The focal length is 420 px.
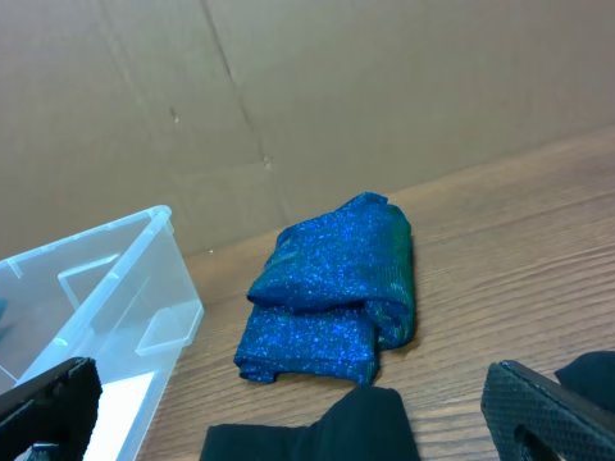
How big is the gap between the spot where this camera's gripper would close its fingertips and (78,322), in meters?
0.253

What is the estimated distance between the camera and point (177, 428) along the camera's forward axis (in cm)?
35.2

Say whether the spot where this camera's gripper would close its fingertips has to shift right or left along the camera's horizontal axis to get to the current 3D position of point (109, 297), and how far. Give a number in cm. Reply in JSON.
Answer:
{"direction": "left", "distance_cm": 15.5}

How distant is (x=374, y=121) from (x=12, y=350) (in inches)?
22.02

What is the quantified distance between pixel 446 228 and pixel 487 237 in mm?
53

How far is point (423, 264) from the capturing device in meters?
0.441

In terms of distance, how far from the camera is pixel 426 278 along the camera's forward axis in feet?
1.379

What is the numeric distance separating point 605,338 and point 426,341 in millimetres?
122

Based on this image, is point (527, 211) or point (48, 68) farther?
point (48, 68)

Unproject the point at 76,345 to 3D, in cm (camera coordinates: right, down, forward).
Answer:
(-16.0, 7.9, 27.9)

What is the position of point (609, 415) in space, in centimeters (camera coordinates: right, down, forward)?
(4.8, 3.0, 6.8)

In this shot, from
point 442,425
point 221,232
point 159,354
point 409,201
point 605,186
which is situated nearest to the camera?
point 442,425

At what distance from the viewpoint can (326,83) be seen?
563 mm

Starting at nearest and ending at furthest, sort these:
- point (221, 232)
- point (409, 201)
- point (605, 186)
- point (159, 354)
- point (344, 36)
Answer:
point (159, 354) → point (605, 186) → point (344, 36) → point (409, 201) → point (221, 232)

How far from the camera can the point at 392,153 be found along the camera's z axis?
1.975 feet

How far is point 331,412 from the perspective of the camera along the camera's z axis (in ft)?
0.987

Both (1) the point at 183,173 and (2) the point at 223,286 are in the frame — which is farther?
(1) the point at 183,173

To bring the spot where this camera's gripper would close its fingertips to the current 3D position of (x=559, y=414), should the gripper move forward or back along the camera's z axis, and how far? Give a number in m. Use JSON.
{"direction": "back", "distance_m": 0.023}

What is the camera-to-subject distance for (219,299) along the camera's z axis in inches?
20.63

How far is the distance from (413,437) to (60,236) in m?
0.642

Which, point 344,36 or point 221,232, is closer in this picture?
point 344,36

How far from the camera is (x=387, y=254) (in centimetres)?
39.9

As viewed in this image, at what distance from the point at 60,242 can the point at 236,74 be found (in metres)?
0.313

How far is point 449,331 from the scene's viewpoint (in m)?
0.348

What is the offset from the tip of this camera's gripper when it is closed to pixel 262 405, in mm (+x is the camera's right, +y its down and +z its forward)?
(-34, 111, 250)

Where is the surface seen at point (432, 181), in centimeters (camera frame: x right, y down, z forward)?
(18.3, -7.3, 61.7)

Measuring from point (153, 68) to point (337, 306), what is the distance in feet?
1.388
